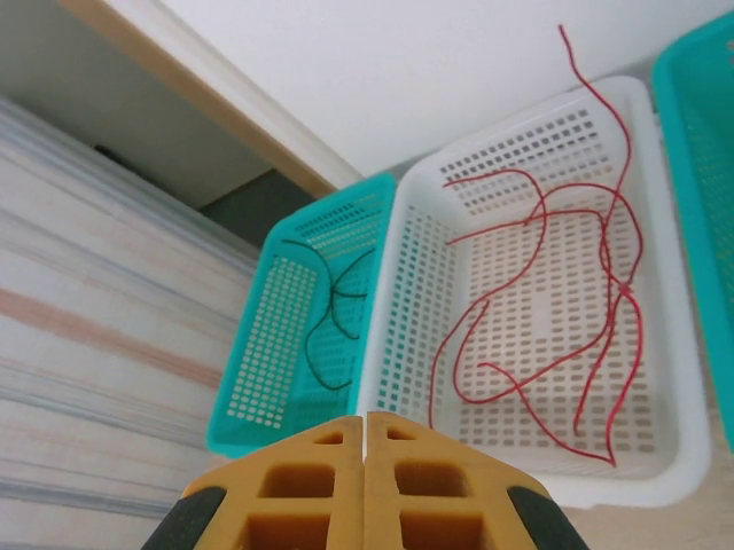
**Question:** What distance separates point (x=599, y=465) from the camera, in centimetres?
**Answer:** 35.1

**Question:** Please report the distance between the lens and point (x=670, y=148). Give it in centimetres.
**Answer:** 32.8

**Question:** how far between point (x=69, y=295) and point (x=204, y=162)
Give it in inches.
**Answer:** 102.3

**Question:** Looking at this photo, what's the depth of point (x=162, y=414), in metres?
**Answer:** 0.765

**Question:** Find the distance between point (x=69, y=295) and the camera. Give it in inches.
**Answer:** 27.4

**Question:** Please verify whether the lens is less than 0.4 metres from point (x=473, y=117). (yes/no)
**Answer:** no

